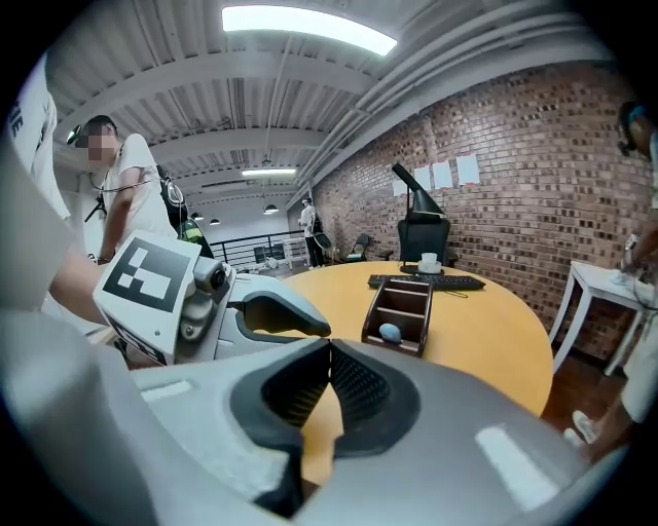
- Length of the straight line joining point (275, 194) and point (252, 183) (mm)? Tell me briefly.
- Taking depth into account, point (275, 194) and point (252, 183) are 836 mm apart.
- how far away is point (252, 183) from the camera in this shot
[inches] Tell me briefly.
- The range from the camera to point (252, 183) is 157.4 in.
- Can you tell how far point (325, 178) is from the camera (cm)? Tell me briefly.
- The depth of point (325, 178) is 386.4 cm.
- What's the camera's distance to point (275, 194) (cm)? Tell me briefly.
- Seen from the camera, point (275, 194) lies at a depth of 466.4 cm.
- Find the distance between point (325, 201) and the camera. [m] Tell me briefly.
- In this image, the depth of point (325, 201) is roughly 4.126 m.
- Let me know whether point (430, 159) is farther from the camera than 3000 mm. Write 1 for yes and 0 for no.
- 0
